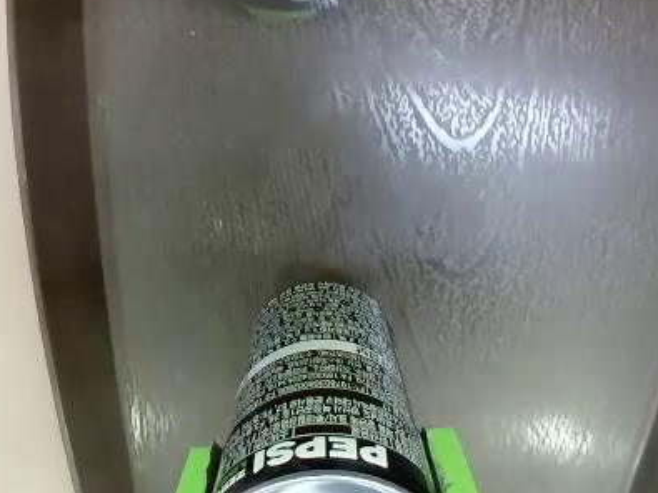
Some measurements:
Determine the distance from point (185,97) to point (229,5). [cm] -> about 3.6 centimetres
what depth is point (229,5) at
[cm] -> about 19.6 centimetres
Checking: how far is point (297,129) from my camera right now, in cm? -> about 21.0 centimetres
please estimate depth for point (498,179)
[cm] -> about 21.8 centimetres
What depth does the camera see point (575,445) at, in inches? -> about 10.2 inches
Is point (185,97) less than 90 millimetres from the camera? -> no
